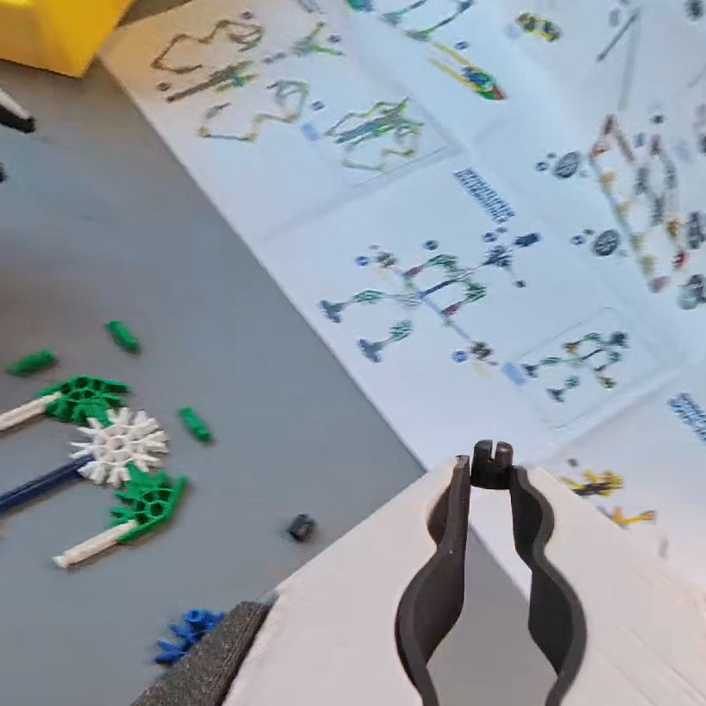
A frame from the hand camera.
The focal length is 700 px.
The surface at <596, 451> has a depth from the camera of 0.321 m.
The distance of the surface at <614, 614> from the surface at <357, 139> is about 0.403 m.
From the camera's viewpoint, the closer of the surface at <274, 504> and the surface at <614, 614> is the surface at <614, 614>.
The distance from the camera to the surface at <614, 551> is 0.098 m.
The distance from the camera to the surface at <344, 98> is 0.478 m.
